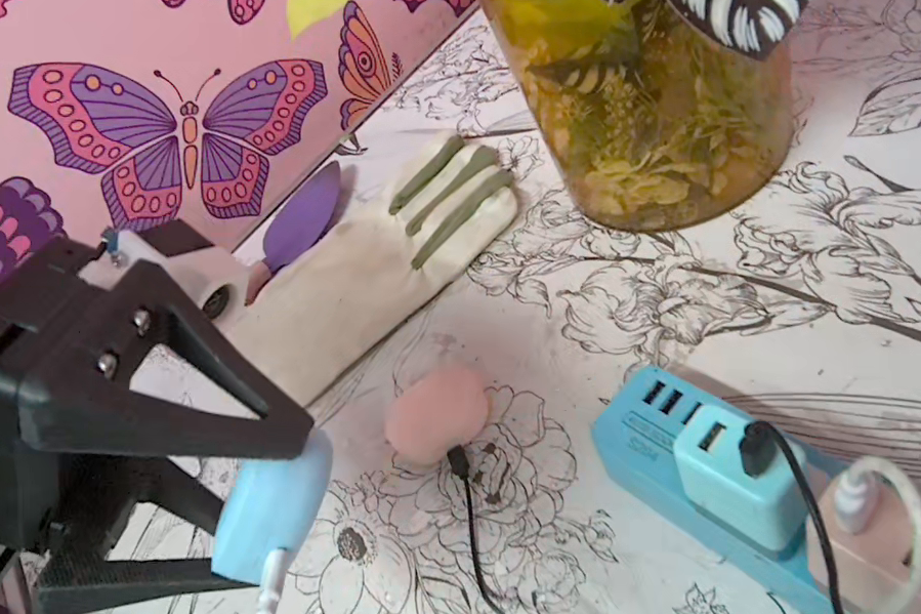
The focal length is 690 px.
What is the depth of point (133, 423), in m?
0.19
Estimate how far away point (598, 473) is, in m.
0.35
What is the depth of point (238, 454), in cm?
20.8
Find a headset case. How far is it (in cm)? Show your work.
Location: (277, 507)
Edge pixels: (232, 488), (314, 520)
Span in pixels = √((314 - 232)² + (520 - 488)²) = 88 px
Actual span ≈ 2.8 cm
Distance from the camera = focal length × actual span / span in pixels = 690 × 2.8 / 88 = 22.0 cm
